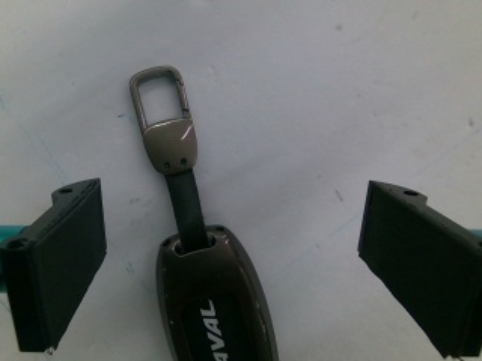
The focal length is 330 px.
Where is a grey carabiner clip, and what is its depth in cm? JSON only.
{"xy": [170, 134], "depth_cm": 12.7}
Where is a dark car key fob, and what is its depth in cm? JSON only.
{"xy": [214, 310], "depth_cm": 12.2}
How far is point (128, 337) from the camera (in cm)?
14.0
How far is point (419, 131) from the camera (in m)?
0.137
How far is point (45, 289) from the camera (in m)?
0.067
